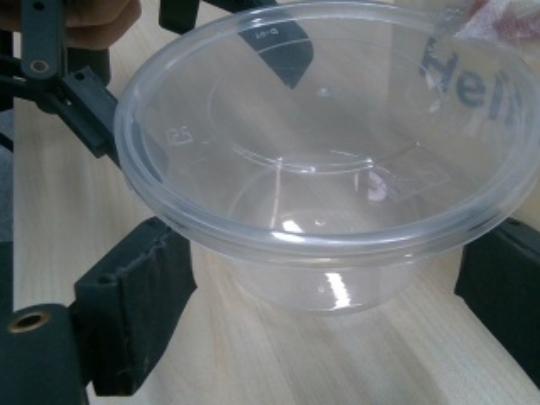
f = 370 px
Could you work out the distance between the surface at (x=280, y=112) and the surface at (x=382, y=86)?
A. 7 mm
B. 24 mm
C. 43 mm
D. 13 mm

C.

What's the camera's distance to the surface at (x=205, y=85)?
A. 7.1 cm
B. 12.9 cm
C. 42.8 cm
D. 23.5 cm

B.

